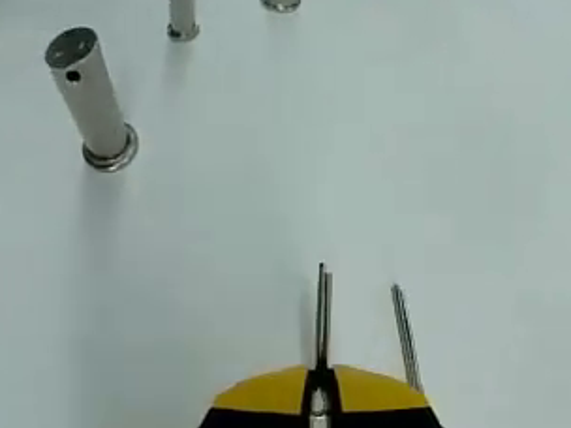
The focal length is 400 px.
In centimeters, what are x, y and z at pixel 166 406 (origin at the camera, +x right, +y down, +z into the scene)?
(-4.5, 7.2, 13.2)

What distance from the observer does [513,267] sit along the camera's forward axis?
0.575ft

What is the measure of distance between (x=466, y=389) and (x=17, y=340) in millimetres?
190

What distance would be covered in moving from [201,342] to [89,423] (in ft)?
0.188

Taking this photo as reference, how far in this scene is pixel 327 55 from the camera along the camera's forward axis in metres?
0.210

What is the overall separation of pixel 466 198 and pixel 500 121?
0.224 ft

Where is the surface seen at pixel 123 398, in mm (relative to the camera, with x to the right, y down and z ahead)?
(-61, 70, 130)

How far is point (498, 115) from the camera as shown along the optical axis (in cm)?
21.4

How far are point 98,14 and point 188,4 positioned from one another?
0.236ft

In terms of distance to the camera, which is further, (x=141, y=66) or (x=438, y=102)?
(x=438, y=102)

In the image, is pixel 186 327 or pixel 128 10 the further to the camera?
pixel 128 10

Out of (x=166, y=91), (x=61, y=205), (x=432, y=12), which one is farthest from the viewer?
(x=432, y=12)

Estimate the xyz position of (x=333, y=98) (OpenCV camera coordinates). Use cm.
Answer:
(2.5, -5.9, 19.7)

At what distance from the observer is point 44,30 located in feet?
0.629

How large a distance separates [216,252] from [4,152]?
12.0 cm

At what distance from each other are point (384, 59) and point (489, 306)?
0.489 feet

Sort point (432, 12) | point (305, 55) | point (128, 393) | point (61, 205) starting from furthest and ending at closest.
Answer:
1. point (432, 12)
2. point (305, 55)
3. point (61, 205)
4. point (128, 393)

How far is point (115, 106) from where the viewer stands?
0.141 metres

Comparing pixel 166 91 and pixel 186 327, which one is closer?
pixel 186 327

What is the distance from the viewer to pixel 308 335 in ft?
0.493

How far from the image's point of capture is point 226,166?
0.569ft

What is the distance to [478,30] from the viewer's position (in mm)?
248

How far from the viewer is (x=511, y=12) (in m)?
0.273
